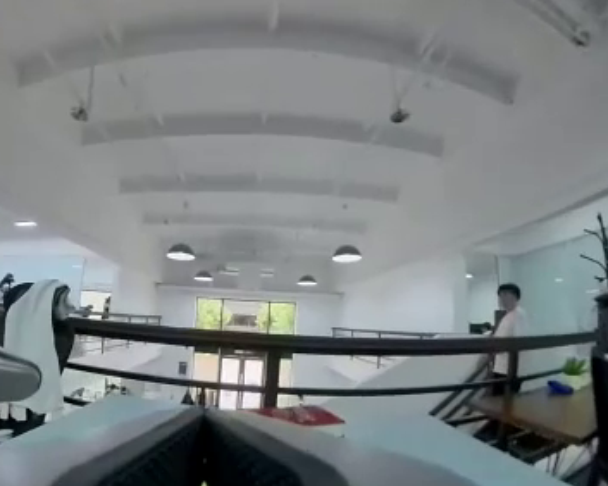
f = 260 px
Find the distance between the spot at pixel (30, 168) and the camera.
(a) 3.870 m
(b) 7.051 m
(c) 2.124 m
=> c
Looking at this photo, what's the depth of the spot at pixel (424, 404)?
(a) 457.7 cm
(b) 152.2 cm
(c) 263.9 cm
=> c
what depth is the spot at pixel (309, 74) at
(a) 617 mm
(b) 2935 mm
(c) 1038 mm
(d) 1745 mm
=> b
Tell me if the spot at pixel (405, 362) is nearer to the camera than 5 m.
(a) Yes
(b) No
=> a
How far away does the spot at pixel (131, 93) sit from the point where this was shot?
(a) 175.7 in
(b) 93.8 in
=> b
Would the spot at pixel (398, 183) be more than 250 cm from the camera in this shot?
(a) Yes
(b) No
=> a
